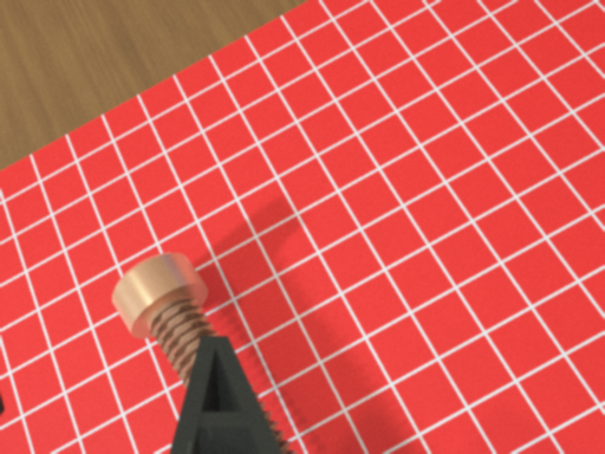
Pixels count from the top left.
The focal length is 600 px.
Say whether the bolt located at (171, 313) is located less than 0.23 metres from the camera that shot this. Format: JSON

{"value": true}

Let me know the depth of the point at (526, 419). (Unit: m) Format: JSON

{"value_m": 0.157}

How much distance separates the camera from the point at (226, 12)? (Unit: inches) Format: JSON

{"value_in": 8.8}

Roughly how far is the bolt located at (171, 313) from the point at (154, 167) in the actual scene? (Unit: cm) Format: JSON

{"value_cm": 6.1}

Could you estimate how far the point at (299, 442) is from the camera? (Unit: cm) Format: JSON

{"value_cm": 16.6}

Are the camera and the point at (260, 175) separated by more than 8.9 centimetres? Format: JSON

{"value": true}

